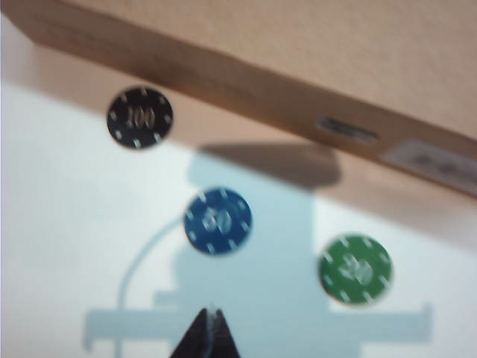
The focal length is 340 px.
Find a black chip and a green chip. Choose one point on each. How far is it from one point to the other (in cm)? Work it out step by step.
Black chip: pixel (139, 113), depth ≈ 20.1 cm
Green chip: pixel (355, 264), depth ≈ 18.6 cm
Difference in the image plane ≈ 14.9 cm
Depth difference = 20.1 − 18.6 = 1.5 cm
Total distance = √(difference in the image plane² + depth difference²) = √(14.9² + 1.5²) = 15.0 cm
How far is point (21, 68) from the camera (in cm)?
20.8
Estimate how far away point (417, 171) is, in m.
0.18
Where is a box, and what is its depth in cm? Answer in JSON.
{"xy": [370, 78], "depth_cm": 13.0}
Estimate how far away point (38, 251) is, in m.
0.20
